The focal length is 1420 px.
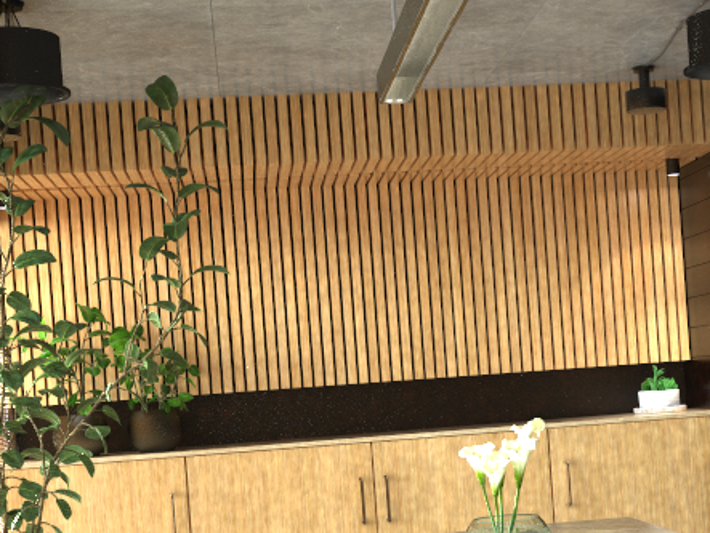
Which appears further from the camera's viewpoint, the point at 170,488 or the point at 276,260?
the point at 276,260

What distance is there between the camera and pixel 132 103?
9200mm

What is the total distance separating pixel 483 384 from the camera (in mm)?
10460

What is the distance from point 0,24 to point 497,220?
4.27 meters

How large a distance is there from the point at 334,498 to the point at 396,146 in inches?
93.7

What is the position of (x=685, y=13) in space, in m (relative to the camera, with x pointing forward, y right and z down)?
(7.67, 1.78, -1.36)

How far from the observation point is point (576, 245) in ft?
34.1

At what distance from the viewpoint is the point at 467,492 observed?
9575 millimetres

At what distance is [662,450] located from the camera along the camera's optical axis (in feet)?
31.8

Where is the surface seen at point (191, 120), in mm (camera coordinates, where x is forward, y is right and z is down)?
(9127, -1012, -902)

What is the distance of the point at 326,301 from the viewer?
10.2 metres

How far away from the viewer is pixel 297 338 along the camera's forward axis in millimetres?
10190

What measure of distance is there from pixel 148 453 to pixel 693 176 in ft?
14.1

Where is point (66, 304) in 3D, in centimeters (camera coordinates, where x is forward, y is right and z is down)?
(1010, -199, 28)

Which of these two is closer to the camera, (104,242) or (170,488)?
(170,488)

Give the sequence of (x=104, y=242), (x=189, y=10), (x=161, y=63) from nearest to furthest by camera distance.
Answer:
(x=189, y=10) < (x=161, y=63) < (x=104, y=242)

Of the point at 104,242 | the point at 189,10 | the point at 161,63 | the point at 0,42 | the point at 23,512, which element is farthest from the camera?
the point at 104,242

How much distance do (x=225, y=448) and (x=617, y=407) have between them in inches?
119

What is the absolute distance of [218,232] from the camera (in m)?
10.2

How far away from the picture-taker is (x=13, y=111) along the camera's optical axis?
22.1 ft

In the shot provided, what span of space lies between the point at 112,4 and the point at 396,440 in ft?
12.6

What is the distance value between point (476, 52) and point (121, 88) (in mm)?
2151

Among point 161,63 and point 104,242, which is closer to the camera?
point 161,63
